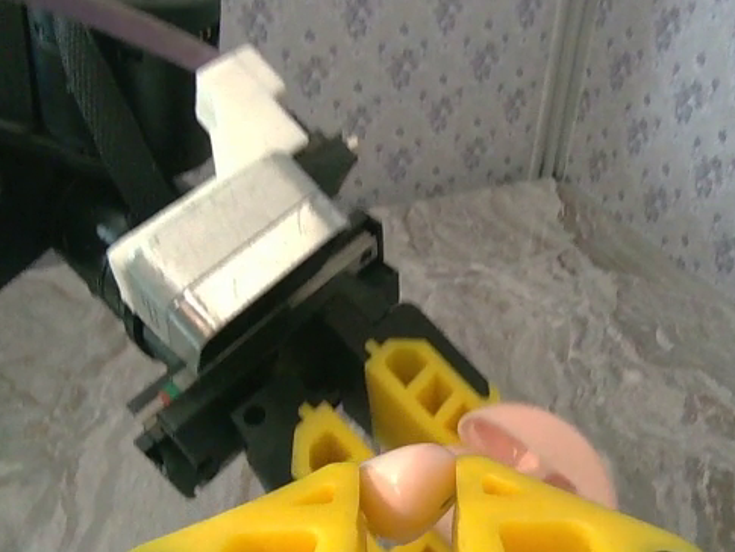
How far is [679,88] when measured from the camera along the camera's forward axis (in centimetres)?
64.4

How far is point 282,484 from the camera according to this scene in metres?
0.155

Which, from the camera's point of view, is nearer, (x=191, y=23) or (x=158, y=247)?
(x=158, y=247)

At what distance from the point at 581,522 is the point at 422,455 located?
0.083ft

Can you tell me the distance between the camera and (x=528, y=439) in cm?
15.4

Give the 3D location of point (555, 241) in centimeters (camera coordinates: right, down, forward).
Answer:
(22.7, -4.1, 70.1)

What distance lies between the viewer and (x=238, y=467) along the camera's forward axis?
1.467 ft

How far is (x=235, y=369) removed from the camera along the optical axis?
0.167 meters

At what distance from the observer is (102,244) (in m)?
0.213

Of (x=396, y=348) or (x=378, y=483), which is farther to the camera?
(x=396, y=348)

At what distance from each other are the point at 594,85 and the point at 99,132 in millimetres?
744

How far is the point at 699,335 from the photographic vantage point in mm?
561

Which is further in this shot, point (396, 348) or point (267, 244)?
point (396, 348)

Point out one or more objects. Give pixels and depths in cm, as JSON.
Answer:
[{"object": "open case", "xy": [552, 457], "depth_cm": 15.3}]

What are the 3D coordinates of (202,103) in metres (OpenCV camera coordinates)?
(-0.040, -0.042, 0.145)

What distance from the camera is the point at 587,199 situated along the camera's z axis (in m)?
0.789

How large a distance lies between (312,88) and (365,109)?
7.5 centimetres

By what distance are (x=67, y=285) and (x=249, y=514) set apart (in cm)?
63.1
